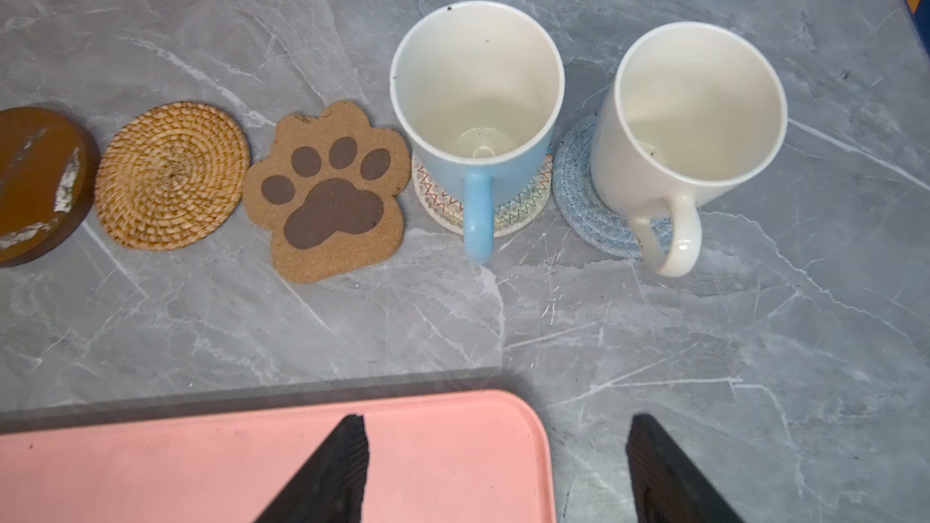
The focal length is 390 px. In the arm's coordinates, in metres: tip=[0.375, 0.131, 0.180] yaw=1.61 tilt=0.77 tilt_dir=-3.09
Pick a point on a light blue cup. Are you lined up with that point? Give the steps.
Light blue cup: at (476, 73)
Going straight down, the gripper lands at: (502, 375)
Gap right in the picture ≈ -0.015 m
Gap up in the picture ≈ 0.162 m
Picture right, in the arm's axes = (cos(yaw), sin(yaw)) = (cos(1.61), sin(1.61)) = (-0.039, 0.999)
Picture up, in the arm's axes = (-sin(yaw), cos(yaw)) = (-0.999, -0.039)
Move = gap right * picture right + gap up * picture up = -0.015 * (-0.039, 0.999) + 0.162 * (-0.999, -0.039) = (-0.161, -0.021) m
Target = tip + move = (0.375, 0.131) + (-0.161, -0.021) = (0.214, 0.110) m
Length of the move = sqrt((-0.161)^2 + (-0.021)^2) = 0.162 m
Lined up (within 0.02 m)? 0.162 >= 0.02, so no
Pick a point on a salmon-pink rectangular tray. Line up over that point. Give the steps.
Salmon-pink rectangular tray: at (147, 494)
Going straight down, the gripper lands at: (502, 375)
Gap right in the picture ≈ -0.209 m
Gap up in the picture ≈ -0.060 m
Picture right, in the arm's axes = (cos(yaw), sin(yaw)) = (cos(1.61), sin(1.61)) = (-0.039, 0.999)
Picture up, in the arm's axes = (-sin(yaw), cos(yaw)) = (-0.999, -0.039)
Move = gap right * picture right + gap up * picture up = -0.209 * (-0.039, 0.999) + (-0.060) * (-0.999, -0.039) = (0.068, -0.206) m
Target = tip + move = (0.375, 0.131) + (0.068, -0.206) = (0.443, -0.075) m
Length of the move = sqrt(0.068^2 + (-0.206)^2) = 0.217 m
Lined up before the move (within 0.02 m)? 0.217 >= 0.02, so no
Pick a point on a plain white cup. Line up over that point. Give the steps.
Plain white cup: at (693, 119)
Going straight down, the gripper lands at: (502, 375)
Gap right in the picture ≈ 0.119 m
Gap up in the picture ≈ 0.142 m
Picture right, in the arm's axes = (cos(yaw), sin(yaw)) = (cos(1.61), sin(1.61)) = (-0.039, 0.999)
Picture up, in the arm's axes = (-sin(yaw), cos(yaw)) = (-0.999, -0.039)
Move = gap right * picture right + gap up * picture up = 0.119 * (-0.039, 0.999) + 0.142 * (-0.999, -0.039) = (-0.146, 0.113) m
Target = tip + move = (0.375, 0.131) + (-0.146, 0.113) = (0.229, 0.244) m
Length of the move = sqrt((-0.146)^2 + 0.113^2) = 0.185 m
Lined up before the move (within 0.02 m)? 0.185 >= 0.02, so no
